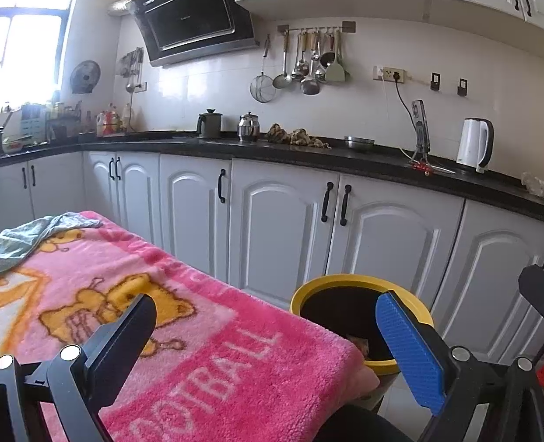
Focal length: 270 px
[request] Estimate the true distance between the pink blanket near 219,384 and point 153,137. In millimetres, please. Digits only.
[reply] 1426
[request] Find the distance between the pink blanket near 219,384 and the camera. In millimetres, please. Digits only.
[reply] 233
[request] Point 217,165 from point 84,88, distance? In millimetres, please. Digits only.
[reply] 1789
